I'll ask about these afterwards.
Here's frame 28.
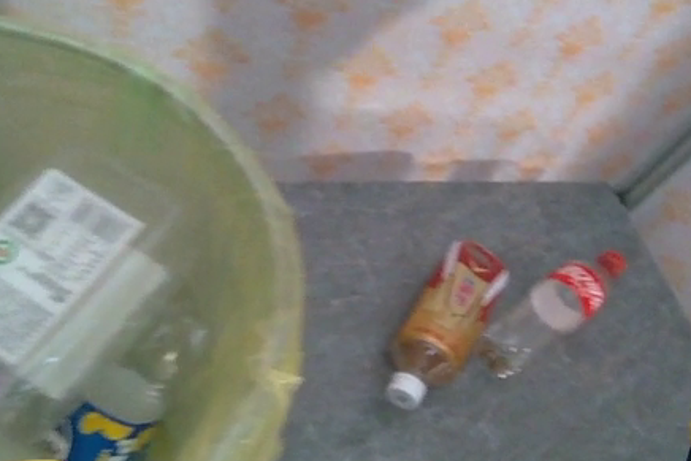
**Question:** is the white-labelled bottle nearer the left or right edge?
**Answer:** Right

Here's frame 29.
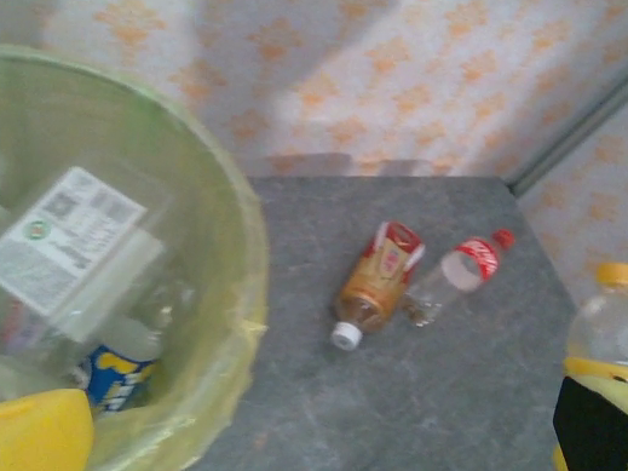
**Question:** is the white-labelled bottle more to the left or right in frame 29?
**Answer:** Right

